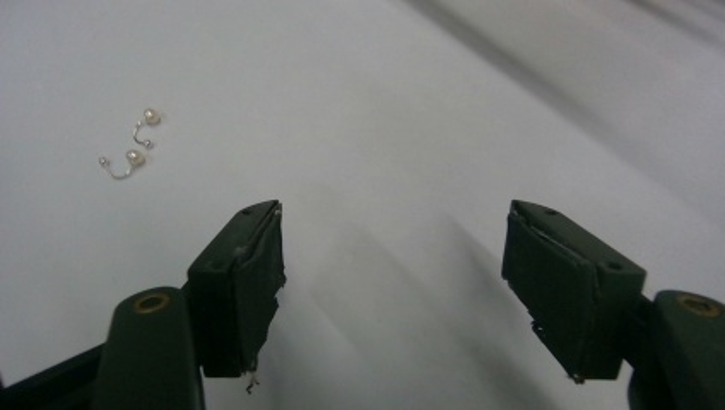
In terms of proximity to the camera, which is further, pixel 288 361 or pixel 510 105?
pixel 510 105

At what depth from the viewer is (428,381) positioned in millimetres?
111

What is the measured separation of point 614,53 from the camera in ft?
0.503

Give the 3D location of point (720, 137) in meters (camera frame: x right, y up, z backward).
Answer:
(0.133, 0.025, -0.137)

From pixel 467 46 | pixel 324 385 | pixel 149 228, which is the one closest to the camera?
pixel 324 385

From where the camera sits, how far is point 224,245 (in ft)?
0.243

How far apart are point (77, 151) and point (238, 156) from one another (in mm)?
65

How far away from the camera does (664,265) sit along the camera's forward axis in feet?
0.397

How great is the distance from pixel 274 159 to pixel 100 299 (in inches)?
2.97

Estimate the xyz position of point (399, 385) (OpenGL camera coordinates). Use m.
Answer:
(0.011, -0.054, -0.111)

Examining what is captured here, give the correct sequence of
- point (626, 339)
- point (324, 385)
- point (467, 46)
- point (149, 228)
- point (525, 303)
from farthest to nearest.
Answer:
point (467, 46) → point (149, 228) → point (324, 385) → point (525, 303) → point (626, 339)

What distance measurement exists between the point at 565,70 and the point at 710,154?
2.34 inches

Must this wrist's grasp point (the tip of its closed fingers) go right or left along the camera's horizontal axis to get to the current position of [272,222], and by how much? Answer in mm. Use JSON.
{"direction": "left", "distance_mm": 30}

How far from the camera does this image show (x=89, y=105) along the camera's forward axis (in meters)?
0.154

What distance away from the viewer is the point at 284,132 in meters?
0.146

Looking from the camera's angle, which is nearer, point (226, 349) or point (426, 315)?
point (226, 349)

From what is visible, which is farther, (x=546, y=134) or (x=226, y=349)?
(x=546, y=134)

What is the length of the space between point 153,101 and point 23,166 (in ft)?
0.178

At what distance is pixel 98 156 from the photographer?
145mm

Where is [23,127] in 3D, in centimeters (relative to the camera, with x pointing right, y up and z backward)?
(-13.8, 3.2, -15.1)

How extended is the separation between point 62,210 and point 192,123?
5.6 centimetres

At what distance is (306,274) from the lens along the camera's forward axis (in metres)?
0.124

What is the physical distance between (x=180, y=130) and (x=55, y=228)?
0.056m

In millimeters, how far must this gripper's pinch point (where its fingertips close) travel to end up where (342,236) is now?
23

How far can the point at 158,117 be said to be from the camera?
0.490ft

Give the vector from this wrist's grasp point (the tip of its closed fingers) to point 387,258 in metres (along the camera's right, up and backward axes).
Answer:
(0.000, -0.012, -0.013)

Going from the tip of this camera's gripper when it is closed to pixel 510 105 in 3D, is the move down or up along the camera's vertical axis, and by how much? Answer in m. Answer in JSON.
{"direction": "up", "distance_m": 0.046}
